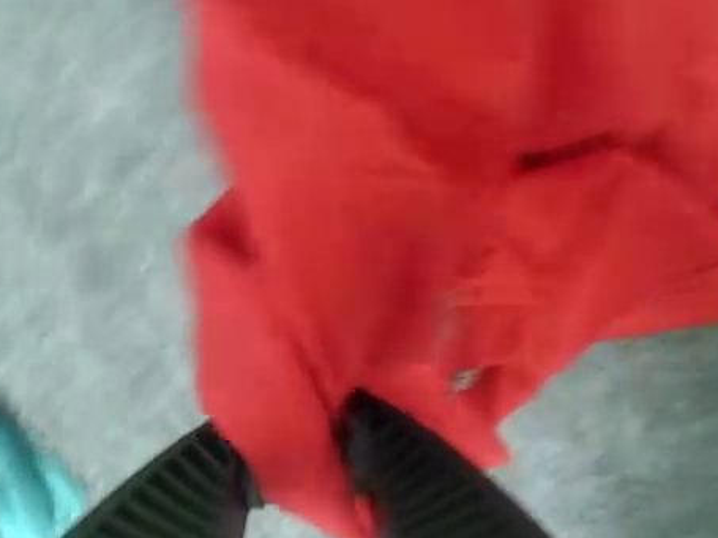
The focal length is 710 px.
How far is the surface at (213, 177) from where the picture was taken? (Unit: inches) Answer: 8.6 inches.
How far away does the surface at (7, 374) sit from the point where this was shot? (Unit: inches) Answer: 9.3 inches.
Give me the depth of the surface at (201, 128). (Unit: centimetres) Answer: 21.5 centimetres.
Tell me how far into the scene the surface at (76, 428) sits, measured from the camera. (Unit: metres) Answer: 0.241 metres.
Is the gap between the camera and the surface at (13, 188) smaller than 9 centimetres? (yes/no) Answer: No.
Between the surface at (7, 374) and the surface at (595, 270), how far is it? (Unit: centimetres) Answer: 19.1 centimetres.
